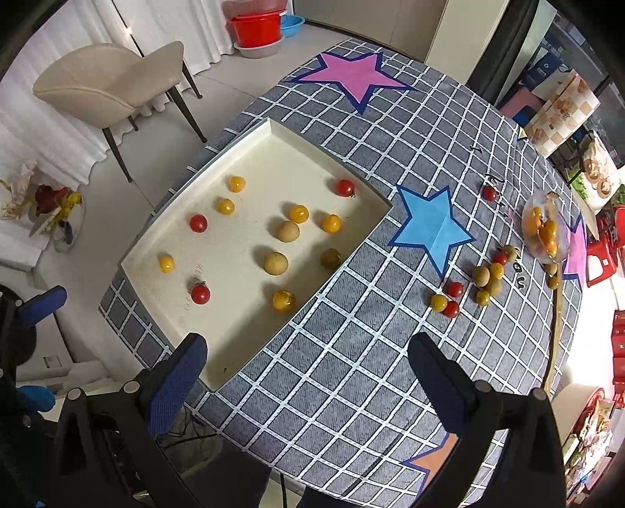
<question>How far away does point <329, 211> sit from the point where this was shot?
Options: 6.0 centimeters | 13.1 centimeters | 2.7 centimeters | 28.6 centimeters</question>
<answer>28.6 centimeters</answer>
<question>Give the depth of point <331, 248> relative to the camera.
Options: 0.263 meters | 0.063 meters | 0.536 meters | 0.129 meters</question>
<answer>0.263 meters</answer>
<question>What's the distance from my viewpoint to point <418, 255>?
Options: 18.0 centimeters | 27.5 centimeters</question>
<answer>27.5 centimeters</answer>
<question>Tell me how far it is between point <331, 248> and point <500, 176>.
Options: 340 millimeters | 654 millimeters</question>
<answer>340 millimeters</answer>
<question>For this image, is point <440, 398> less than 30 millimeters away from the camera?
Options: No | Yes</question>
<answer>No</answer>
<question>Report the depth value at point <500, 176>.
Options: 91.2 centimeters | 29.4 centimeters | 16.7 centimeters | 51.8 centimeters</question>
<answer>29.4 centimeters</answer>
